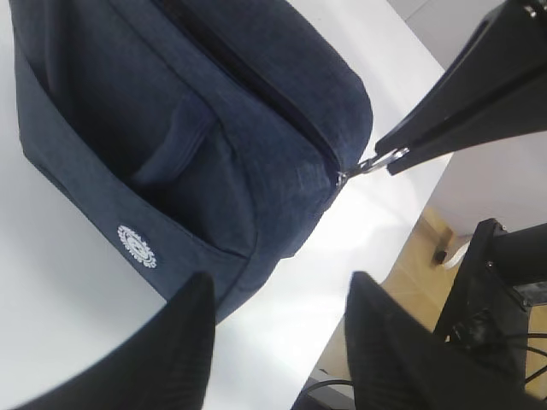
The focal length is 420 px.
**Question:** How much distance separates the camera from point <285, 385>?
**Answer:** Depth: 15.9 inches.

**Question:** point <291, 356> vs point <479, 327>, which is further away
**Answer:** Point <479, 327> lies farther out.

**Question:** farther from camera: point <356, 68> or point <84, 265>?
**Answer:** That would be point <356, 68>.

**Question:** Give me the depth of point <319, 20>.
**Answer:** 24.5 inches.

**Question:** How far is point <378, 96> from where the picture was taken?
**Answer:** Maybe 25.3 inches.

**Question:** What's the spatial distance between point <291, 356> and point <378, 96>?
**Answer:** Approximately 16.0 inches.

